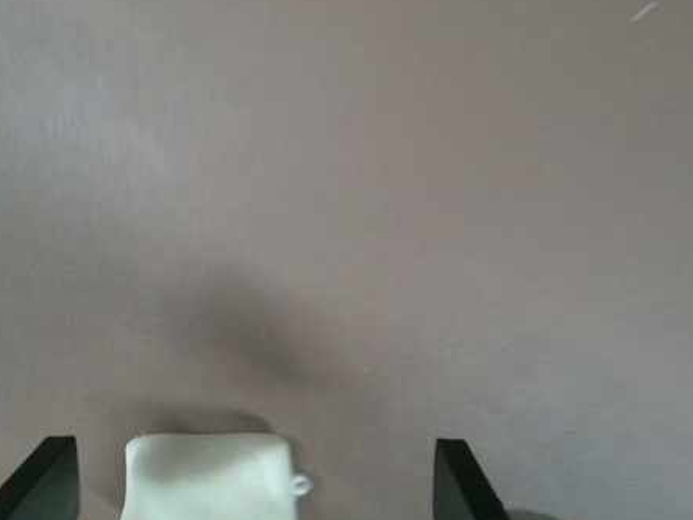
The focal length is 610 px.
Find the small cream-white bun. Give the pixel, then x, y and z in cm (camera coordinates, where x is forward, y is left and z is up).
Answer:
[206, 508], at (19.3, 4.5, -8.0)

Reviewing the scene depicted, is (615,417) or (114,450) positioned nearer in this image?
(114,450)

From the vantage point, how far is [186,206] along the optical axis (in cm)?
20.4

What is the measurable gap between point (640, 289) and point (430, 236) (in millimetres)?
78

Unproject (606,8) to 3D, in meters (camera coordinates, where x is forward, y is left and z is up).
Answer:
(0.221, -0.092, 0.090)

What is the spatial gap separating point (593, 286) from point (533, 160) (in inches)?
1.96

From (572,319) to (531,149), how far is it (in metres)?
0.062

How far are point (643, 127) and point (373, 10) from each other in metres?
0.105

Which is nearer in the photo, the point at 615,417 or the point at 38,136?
the point at 38,136

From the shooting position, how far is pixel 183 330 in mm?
205

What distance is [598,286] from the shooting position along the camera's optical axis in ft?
0.730

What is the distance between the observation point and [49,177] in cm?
19.8

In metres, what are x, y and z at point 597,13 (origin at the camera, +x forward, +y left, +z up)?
(0.221, -0.089, 0.088)

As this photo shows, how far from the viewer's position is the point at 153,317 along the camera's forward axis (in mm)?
203

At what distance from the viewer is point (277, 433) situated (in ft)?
0.688

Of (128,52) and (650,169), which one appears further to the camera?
(650,169)

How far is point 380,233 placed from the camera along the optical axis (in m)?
0.212

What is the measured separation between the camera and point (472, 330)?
0.217 m
